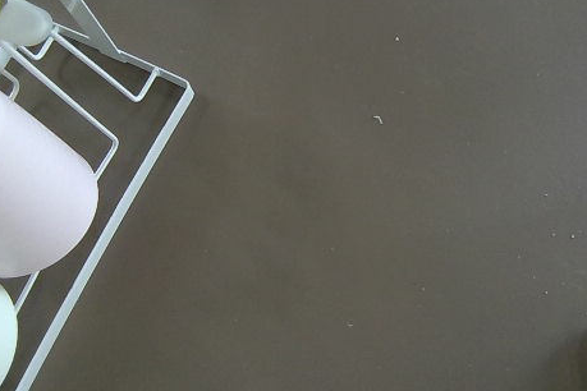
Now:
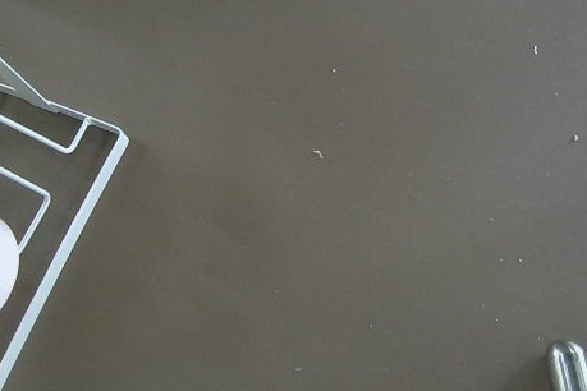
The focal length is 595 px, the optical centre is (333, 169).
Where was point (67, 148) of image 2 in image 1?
[136, 97]
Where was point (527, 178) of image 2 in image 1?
[584, 156]
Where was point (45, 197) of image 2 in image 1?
[113, 142]
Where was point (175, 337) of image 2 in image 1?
[232, 286]
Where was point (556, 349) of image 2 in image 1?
out of view
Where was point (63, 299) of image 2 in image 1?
[125, 242]
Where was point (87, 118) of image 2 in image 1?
[156, 69]
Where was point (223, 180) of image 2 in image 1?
[284, 139]
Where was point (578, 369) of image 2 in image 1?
out of view
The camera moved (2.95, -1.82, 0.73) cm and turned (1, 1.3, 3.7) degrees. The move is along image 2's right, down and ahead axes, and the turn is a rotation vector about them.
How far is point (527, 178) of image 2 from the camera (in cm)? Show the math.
Same point in image 1: (584, 156)
Lens distortion: small
With the camera's turn undone = (584, 156) rotated by (-1, -1.3, -3.7) degrees = (567, 151)
Disparity in x = 567 - 527 = 40 px
Pixels from centre = 567 - 333 = 234 px
Depth = (focal length * move right - pixels from centre * move ahead) / disparity = (595 * 2.95 - 234 * 0.73) / 40 = (1755.25 - 170.82) / 40 = 1584.43 / 40 = 39.6 cm
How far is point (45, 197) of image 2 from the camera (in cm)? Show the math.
Same point in image 1: (113, 142)
Lens distortion: small
With the camera's turn undone = (113, 142) rotated by (-1, -1.3, -3.7) degrees = (97, 167)
Disparity in x = 97 - 45 = 52 px
Pixels from centre = 97 - 333 = -236 px
Depth = (focal length * move right - pixels from centre * move ahead) / disparity = (595 * 2.95 - (-236) * 0.73) / 52 = (1755.25 - (-172.28)) / 52 = 1927.53 / 52 = 37.1 cm
